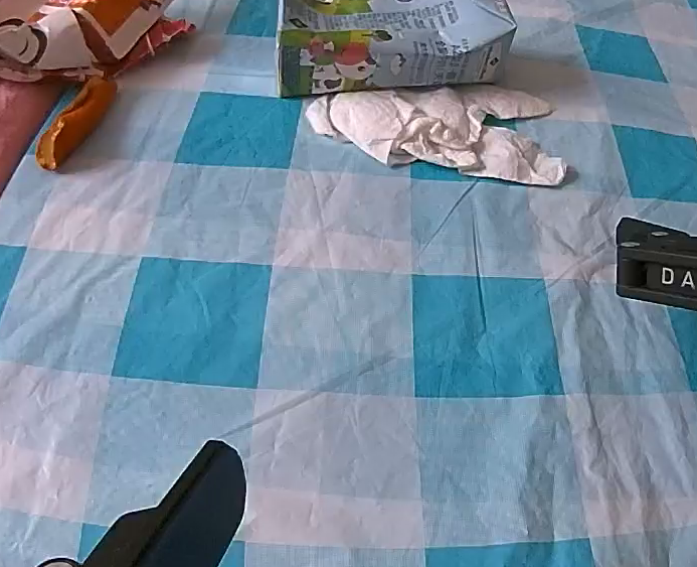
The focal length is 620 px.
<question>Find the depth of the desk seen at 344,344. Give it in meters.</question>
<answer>About 0.228m.</answer>
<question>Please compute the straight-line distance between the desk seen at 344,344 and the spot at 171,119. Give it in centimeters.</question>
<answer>About 15.3cm.</answer>
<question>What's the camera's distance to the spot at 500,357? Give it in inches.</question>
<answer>About 8.9in.</answer>
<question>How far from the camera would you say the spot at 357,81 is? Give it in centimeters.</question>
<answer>About 30.4cm.</answer>
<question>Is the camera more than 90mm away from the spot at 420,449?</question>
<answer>Yes.</answer>
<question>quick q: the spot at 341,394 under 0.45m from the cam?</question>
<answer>Yes.</answer>
